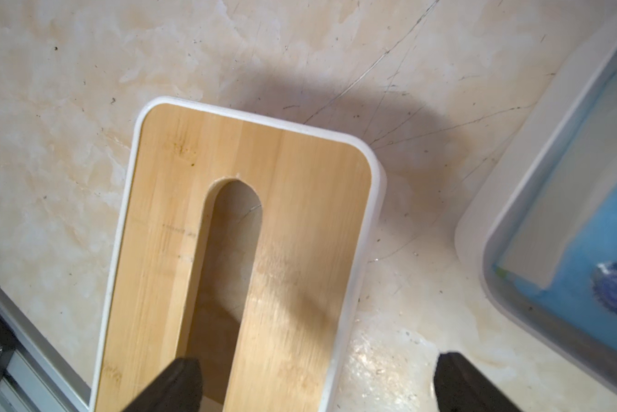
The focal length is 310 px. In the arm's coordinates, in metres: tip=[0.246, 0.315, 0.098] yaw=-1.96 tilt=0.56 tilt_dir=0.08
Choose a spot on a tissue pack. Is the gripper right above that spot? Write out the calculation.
Tissue pack: pixel (614, 200)
Spot straight below the gripper: (331, 351)
Gap right in the picture ~ 0.086 m
Gap up in the picture ~ 0.053 m
Picture right, in the arm's axes = (cos(yaw), sin(yaw)) = (cos(-1.96), sin(-1.96)) = (-0.379, -0.925)
Picture up, in the arm's axes = (-sin(yaw), cos(yaw)) = (0.925, -0.379)
Move = gap right * picture right + gap up * picture up = 0.086 * (-0.379, -0.925) + 0.053 * (0.925, -0.379) = (0.016, -0.100) m
Target = tip + move = (0.246, 0.315) + (0.016, -0.100) = (0.262, 0.215) m
Length of the move = sqrt(0.016**2 + (-0.100)**2) = 0.101 m
Lined up (within 0.02 m)? 0.101 >= 0.02, so no
